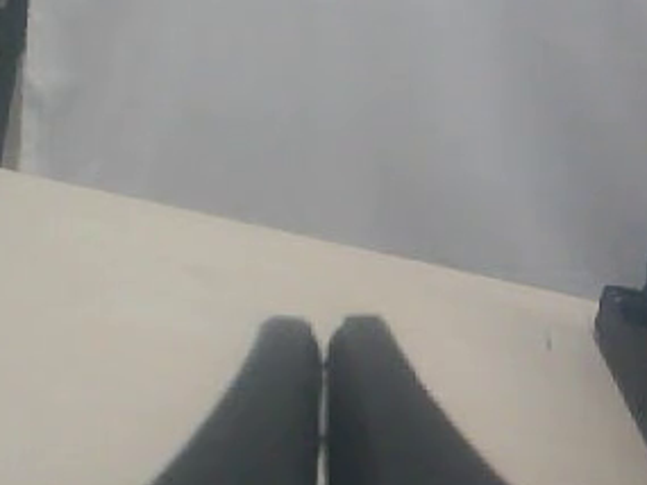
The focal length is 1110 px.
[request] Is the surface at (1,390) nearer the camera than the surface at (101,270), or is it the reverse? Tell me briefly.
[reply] Going with the surface at (1,390).
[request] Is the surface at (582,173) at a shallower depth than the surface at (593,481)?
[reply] Nope
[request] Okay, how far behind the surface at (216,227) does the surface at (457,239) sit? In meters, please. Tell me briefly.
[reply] Roughly 0.203 m farther from the camera.
